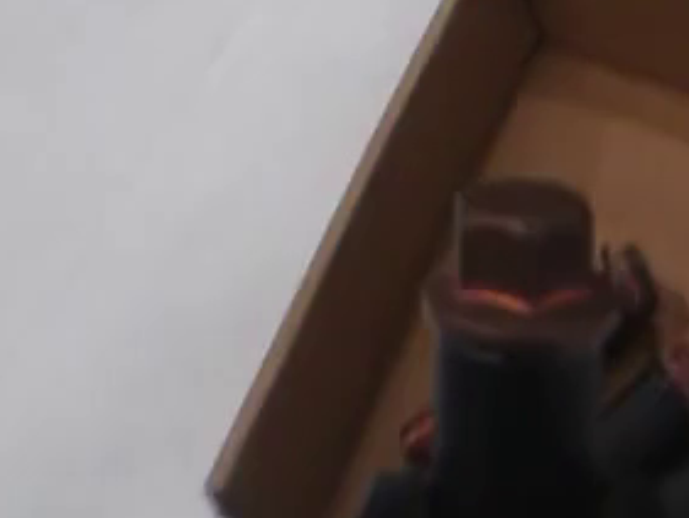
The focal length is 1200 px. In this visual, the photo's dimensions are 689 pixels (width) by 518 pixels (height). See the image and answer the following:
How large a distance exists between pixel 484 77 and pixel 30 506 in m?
0.174

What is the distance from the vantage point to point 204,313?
0.373 meters

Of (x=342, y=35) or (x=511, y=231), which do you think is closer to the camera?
(x=511, y=231)

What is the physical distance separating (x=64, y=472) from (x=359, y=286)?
9.6cm

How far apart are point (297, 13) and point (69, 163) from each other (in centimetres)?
8.9

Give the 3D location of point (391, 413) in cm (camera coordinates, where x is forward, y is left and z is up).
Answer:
(35.3, -1.3, -4.3)

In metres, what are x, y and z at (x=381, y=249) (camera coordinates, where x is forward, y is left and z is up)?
(0.341, -0.010, 0.003)

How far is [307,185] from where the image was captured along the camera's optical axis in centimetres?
38.7

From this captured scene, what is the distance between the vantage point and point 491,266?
0.117m

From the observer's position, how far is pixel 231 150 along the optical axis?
402 millimetres

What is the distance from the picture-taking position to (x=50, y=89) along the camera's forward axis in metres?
0.438

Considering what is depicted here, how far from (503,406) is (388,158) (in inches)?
8.88

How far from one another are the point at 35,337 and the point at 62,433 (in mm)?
35

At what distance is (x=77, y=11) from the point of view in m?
0.457

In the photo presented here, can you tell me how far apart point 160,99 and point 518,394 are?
1.064 ft

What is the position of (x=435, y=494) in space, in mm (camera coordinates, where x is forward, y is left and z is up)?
(119, -9, -22)

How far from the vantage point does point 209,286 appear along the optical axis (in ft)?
1.239

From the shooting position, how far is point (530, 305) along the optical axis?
4.51 inches

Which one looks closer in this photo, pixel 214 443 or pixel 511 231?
pixel 511 231

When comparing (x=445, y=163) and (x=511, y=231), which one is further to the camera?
(x=445, y=163)

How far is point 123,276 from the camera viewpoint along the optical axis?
1.272ft
